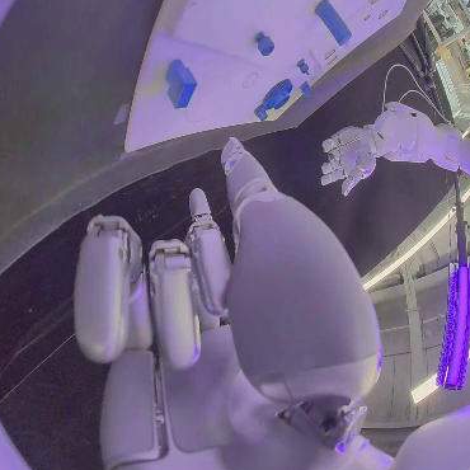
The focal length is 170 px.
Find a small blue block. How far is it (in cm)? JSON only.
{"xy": [181, 79], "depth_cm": 9.9}
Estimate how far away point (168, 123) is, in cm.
16.3
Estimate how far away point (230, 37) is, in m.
0.098
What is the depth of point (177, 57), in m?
0.100
